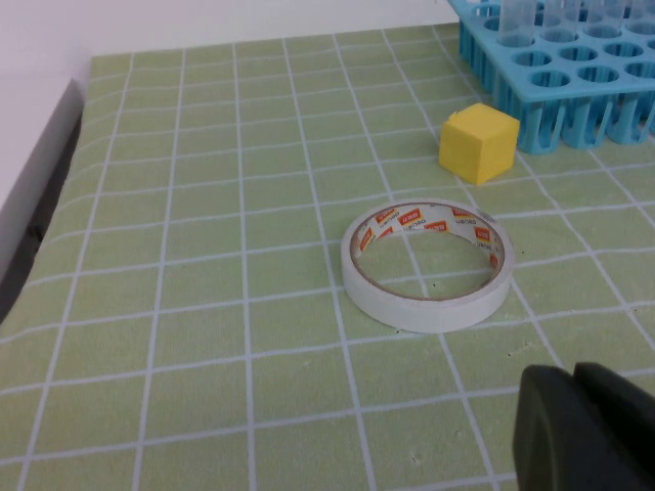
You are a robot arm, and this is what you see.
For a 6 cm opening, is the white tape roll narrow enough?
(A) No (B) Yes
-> (A)
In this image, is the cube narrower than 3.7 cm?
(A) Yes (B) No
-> (B)
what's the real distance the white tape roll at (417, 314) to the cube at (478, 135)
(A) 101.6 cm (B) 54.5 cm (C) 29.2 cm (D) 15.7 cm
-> (D)
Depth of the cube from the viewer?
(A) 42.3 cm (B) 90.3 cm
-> (A)
